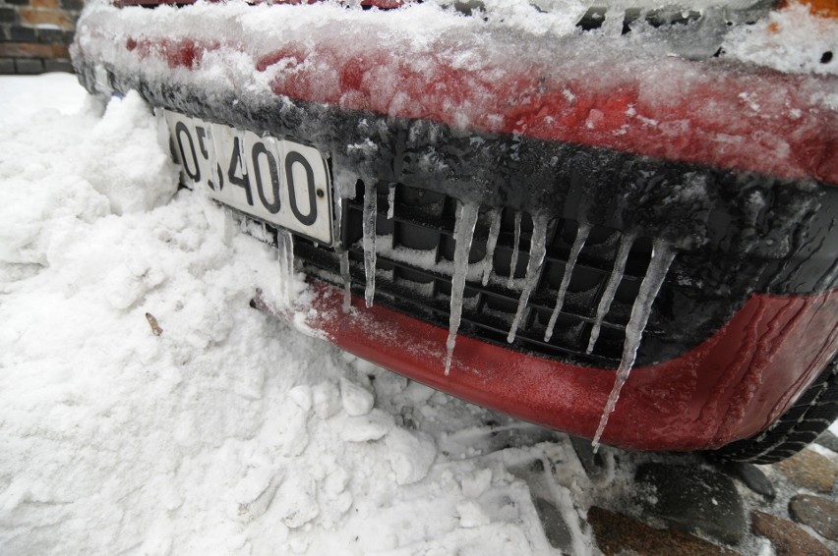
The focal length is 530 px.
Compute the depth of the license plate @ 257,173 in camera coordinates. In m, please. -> 0.722 m
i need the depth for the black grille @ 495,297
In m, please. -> 0.653 m
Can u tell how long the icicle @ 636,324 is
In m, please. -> 0.221 m
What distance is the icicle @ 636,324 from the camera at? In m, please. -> 0.551 m
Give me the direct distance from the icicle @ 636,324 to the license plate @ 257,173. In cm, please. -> 51.5 cm
